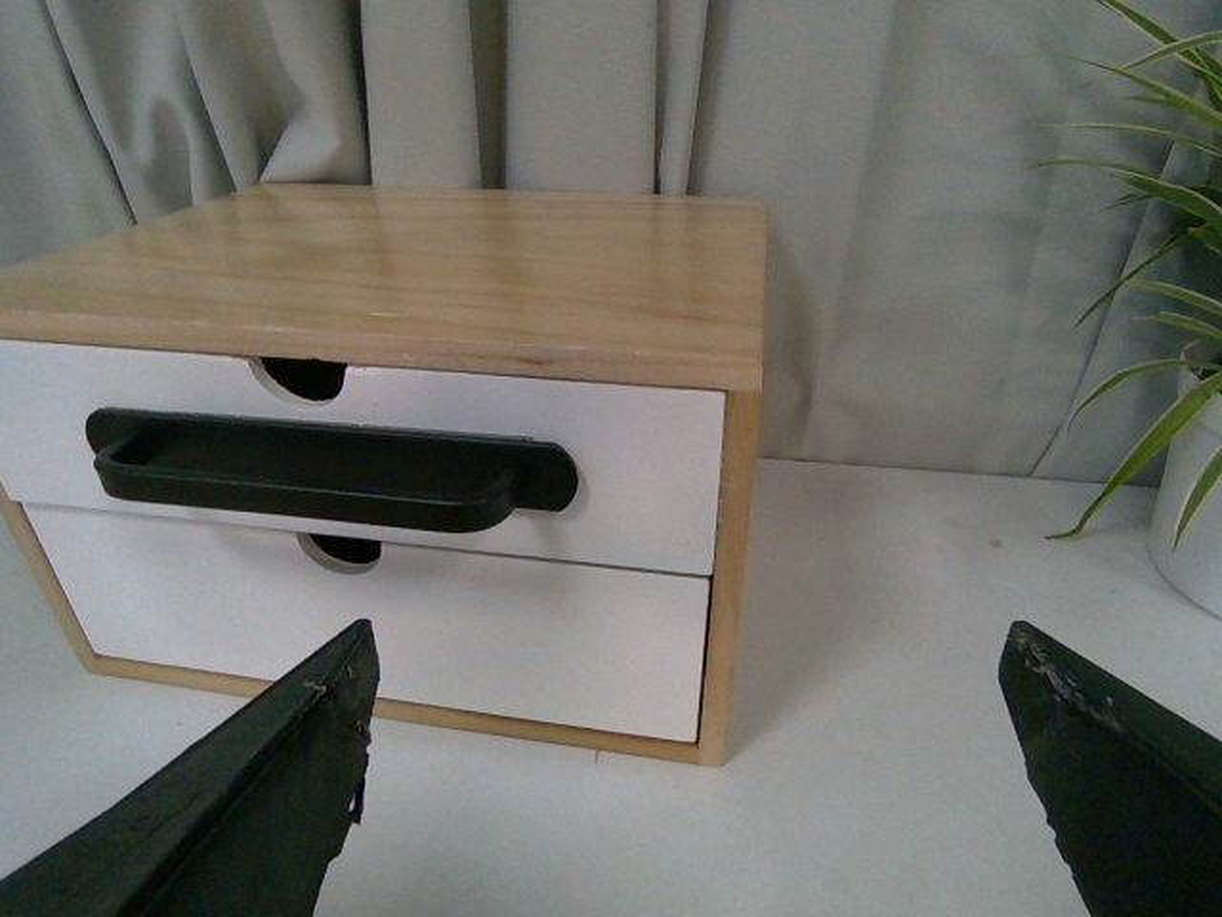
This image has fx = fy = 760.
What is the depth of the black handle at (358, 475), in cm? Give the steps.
Actual size ~ 18.6 cm
Edge pixels: (95, 456), (575, 492)
Size in the image = sqrt((575 - 95)**2 + (492 - 456)**2) = 481 px
Depth = focal length * actual size / size in the image = 760 * 18.6 / 481 = 29.4 cm
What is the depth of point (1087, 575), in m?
0.49
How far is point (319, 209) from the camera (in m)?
0.46
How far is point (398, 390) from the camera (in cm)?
28.1
